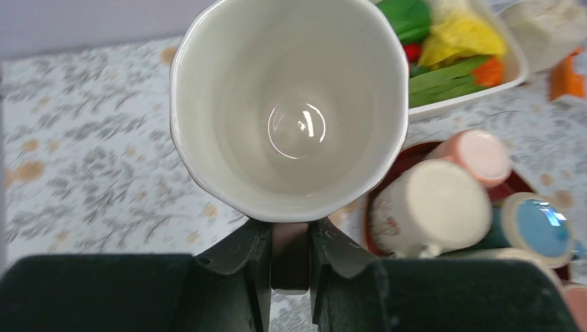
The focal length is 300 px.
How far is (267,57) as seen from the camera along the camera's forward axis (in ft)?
0.389

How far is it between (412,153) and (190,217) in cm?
33.6

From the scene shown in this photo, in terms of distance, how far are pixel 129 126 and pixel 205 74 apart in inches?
14.95

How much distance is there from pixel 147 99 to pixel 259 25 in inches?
15.77

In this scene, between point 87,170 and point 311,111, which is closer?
point 311,111

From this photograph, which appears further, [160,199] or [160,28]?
[160,28]

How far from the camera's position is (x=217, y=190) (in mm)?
96

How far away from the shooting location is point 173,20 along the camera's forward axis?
0.474m

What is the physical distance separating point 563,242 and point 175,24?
1.973ft

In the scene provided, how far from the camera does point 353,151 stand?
120mm

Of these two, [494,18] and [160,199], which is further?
[494,18]

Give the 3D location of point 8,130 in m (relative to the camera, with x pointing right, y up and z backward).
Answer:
(-0.386, 0.053, -0.397)

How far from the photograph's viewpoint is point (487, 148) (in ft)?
1.259

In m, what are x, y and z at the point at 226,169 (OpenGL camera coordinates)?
(-0.025, 0.000, -0.111)

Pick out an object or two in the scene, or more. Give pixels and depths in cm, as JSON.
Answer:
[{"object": "mug", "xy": [289, 104], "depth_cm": 13.6}]

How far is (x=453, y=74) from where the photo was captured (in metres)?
0.458

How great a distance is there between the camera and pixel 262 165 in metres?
0.131

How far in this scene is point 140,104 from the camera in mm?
439
